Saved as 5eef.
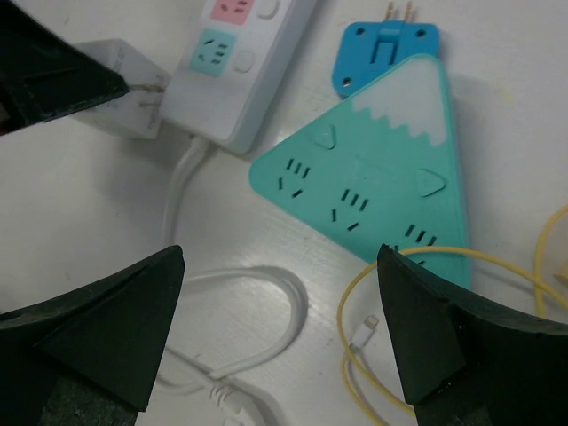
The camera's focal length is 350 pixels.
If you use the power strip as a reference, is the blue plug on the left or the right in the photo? right
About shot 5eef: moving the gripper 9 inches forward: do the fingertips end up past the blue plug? yes
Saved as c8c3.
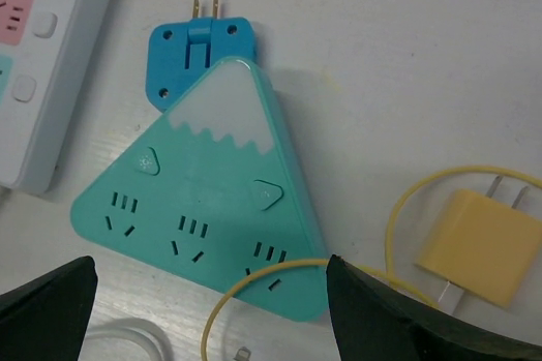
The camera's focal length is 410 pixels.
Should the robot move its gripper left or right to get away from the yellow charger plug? left
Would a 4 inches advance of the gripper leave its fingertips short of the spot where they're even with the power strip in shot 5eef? yes
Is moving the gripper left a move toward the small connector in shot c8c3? yes
